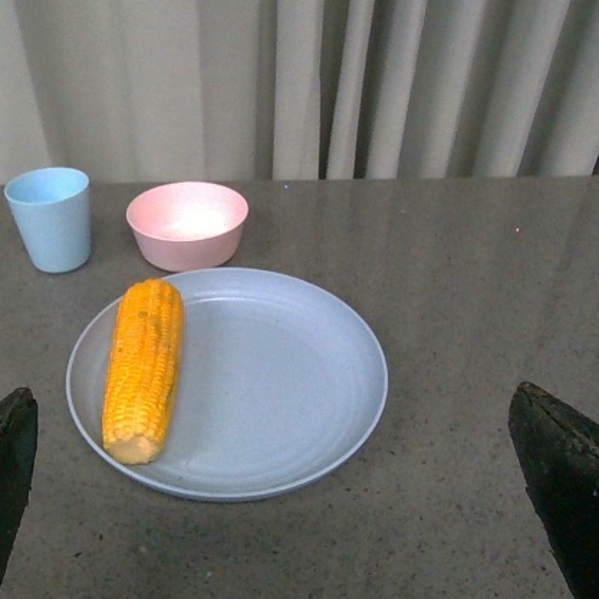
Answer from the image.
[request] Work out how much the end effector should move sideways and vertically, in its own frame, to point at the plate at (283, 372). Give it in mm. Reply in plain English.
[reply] You'd move 35 mm right and 210 mm down.
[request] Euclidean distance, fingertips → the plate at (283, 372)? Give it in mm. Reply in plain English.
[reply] About 334 mm straight-line.
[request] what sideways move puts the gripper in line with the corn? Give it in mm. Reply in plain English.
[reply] Roughly 61 mm left for the corn.
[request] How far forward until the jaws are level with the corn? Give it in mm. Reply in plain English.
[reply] The corn is 211 mm ahead.
